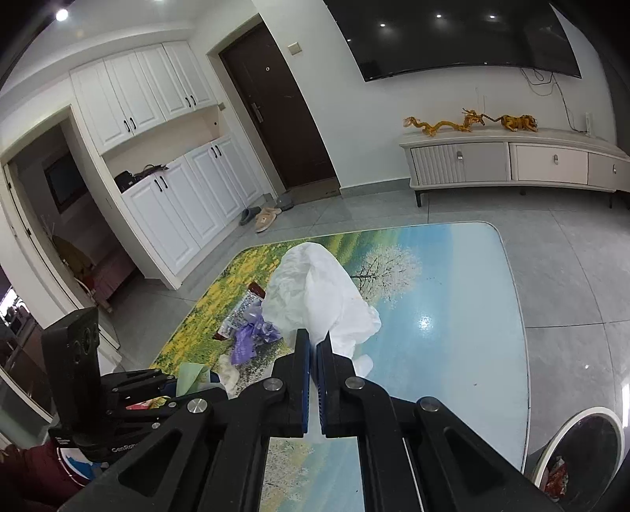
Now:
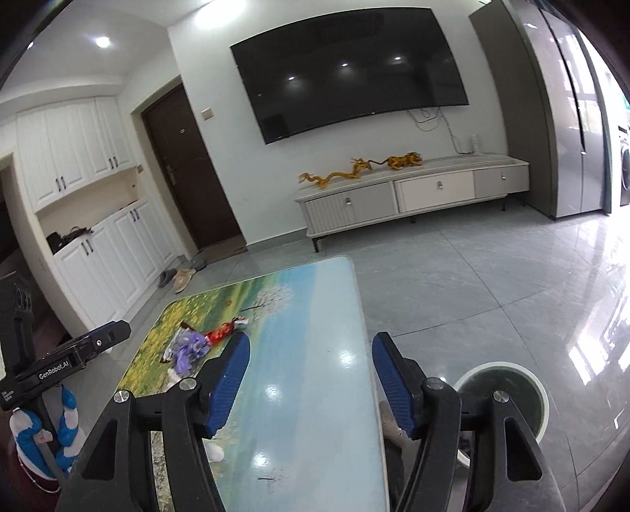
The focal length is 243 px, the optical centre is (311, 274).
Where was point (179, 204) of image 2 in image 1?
[266, 142]
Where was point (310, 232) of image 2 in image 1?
[414, 183]
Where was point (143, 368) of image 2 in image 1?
[194, 335]
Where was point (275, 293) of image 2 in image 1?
[393, 260]
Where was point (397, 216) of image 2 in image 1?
[509, 183]
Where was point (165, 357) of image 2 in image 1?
[222, 331]
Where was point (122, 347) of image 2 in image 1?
[190, 286]
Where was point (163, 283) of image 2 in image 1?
[245, 221]
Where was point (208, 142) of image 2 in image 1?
[298, 77]
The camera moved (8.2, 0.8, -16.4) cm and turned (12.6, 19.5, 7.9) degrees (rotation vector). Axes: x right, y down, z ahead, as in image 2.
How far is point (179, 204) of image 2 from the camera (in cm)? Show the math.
In image 1: (266, 142)
Lens distortion: too large to triangulate
Estimated depth ≈ 256.7 cm
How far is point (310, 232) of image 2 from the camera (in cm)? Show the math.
In image 1: (414, 183)
Lens distortion: too large to triangulate
Estimated depth ≈ 164.7 cm
